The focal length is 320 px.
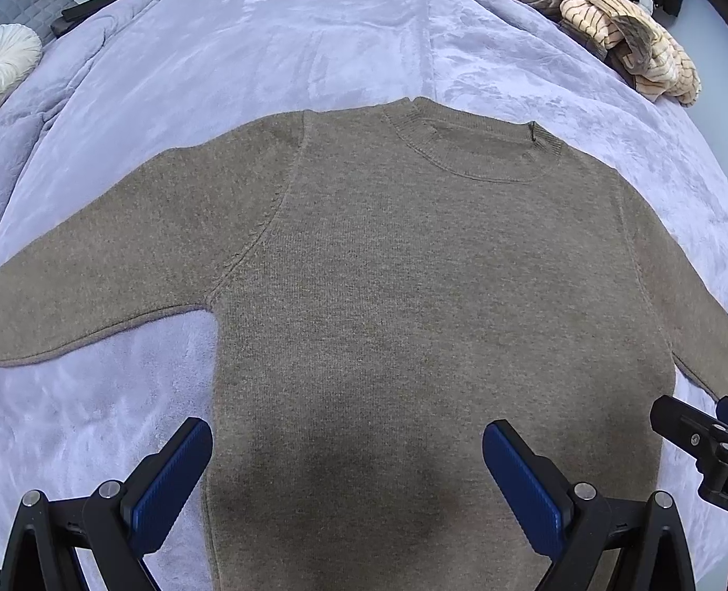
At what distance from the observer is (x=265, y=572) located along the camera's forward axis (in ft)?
0.52

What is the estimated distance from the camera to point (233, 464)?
7.15 inches

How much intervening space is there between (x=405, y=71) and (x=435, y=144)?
123 millimetres

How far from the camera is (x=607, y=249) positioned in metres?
0.25

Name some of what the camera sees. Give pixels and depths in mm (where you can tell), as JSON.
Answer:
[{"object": "lavender plush blanket", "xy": [264, 37]}, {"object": "small olive-brown knitted sweater", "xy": [395, 294], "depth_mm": 224}]

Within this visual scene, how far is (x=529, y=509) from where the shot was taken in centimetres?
6.5

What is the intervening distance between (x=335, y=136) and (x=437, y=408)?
23.7 centimetres

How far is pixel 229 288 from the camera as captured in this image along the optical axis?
0.713 ft

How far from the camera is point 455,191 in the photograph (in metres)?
0.26

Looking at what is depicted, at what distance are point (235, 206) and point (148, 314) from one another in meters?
0.11

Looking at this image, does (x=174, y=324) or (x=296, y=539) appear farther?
(x=174, y=324)

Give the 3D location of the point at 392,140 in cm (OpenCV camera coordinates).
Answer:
(2.7, -14.1, 26.8)

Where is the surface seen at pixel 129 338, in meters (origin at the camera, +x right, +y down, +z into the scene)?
(-0.181, 0.029, 0.201)

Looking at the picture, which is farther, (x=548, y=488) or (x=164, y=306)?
(x=164, y=306)

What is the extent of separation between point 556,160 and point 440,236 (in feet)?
0.56

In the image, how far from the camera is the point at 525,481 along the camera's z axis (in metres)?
0.07

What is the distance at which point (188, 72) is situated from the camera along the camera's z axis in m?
0.28

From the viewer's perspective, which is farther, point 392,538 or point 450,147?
point 450,147
